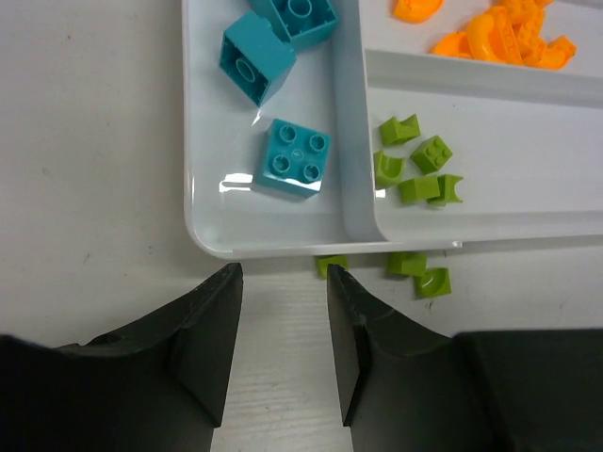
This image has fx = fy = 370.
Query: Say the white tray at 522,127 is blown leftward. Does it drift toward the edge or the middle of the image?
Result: The middle.
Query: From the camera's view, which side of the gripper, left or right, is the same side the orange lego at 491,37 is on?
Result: Right.
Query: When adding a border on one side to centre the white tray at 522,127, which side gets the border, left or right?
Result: Right.
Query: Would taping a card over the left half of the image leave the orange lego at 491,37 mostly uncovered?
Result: Yes.
